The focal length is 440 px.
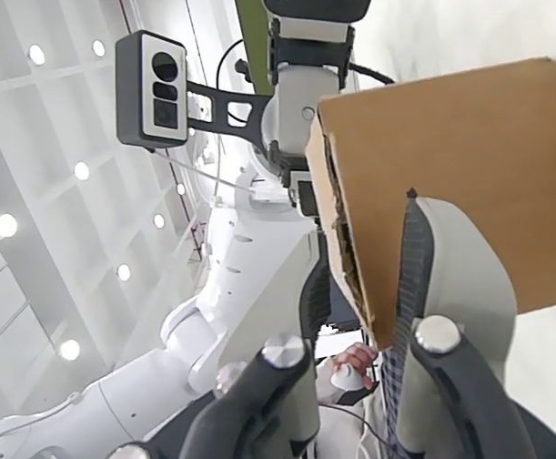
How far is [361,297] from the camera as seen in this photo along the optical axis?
143 millimetres

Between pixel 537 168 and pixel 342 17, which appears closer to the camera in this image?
pixel 537 168

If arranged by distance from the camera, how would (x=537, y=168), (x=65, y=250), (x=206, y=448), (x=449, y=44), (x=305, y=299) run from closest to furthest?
1. (x=206, y=448)
2. (x=305, y=299)
3. (x=537, y=168)
4. (x=449, y=44)
5. (x=65, y=250)

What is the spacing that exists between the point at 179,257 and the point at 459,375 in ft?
23.314

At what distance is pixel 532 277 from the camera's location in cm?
13.0

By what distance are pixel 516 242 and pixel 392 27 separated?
26.0 cm

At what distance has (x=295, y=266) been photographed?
11.4cm

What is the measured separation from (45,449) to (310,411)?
1.839ft

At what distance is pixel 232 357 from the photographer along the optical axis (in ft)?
0.301

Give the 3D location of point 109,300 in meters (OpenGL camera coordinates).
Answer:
(-1.991, -0.858, -5.766)

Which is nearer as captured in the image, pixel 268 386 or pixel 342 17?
pixel 268 386

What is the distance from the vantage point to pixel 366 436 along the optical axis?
2.610ft

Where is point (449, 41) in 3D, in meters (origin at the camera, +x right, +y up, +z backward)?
(0.090, 0.102, -0.216)

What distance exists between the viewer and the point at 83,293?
5351 millimetres

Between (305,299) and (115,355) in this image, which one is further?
(115,355)

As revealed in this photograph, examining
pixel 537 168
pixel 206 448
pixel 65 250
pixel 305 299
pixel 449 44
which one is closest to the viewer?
pixel 206 448

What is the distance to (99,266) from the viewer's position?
5.652 meters

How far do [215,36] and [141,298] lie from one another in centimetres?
360.0

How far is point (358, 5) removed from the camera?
228mm

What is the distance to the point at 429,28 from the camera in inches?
9.50

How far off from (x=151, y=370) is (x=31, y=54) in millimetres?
5556

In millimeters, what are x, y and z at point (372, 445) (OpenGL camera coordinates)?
(173, -408, -788)

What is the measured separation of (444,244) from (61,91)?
20.094ft
